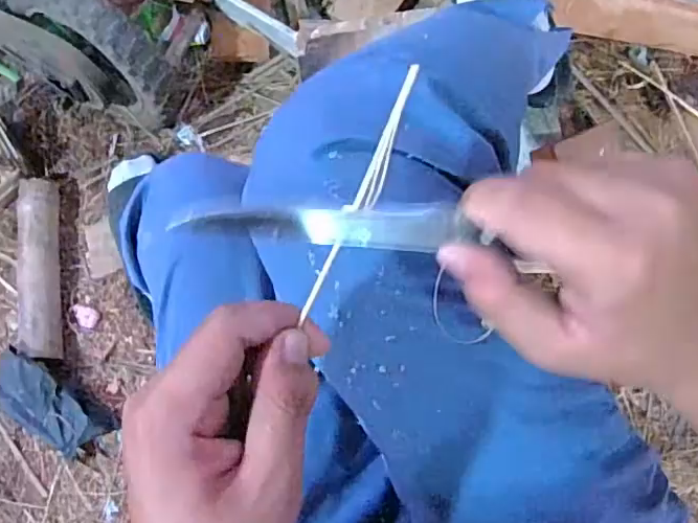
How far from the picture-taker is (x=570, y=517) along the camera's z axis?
0.339 metres

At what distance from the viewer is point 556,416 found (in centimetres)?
33.5

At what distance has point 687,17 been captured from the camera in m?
0.821

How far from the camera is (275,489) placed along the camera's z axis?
0.742ft

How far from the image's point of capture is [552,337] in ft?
0.800

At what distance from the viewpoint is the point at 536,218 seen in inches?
8.67

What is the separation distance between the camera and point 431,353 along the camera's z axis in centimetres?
32.0

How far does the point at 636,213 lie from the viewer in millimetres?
214

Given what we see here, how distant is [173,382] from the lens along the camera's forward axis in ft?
0.729
